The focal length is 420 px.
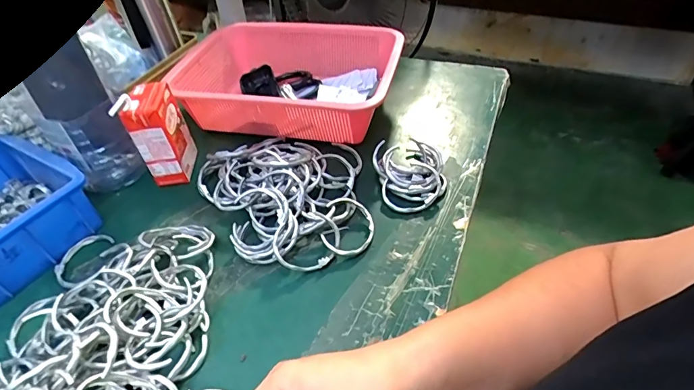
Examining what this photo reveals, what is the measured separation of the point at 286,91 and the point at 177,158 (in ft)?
0.591

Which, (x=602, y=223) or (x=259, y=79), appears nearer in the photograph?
(x=259, y=79)

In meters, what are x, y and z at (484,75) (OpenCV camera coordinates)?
(0.213, -0.186, 0.646)

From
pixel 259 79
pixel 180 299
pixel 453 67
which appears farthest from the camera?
pixel 453 67

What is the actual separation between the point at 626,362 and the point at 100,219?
19.58 inches

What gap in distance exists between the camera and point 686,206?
4.535 ft

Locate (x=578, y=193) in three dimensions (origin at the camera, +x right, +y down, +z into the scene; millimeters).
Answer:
(872, -6, 1564)

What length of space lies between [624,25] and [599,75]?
0.286 m

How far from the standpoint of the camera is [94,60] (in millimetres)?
619

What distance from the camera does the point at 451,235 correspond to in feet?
1.424

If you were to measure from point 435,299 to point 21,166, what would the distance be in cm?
52.0

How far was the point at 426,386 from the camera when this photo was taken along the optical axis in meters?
0.238

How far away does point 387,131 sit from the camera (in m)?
0.571

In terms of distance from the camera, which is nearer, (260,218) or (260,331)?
(260,331)

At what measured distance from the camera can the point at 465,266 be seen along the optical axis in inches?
51.94

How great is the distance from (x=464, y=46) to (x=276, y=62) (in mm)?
1627

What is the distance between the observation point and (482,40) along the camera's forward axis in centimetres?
202.0

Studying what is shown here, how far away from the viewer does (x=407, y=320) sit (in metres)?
0.369

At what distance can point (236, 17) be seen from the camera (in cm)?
65.5

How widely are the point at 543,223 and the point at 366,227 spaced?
1230 mm

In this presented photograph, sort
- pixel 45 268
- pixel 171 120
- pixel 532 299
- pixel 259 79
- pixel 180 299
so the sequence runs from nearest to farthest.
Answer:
pixel 532 299, pixel 180 299, pixel 45 268, pixel 171 120, pixel 259 79

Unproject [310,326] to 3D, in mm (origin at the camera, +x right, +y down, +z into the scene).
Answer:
(-32, 117, 371)

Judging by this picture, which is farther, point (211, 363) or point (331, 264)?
point (331, 264)
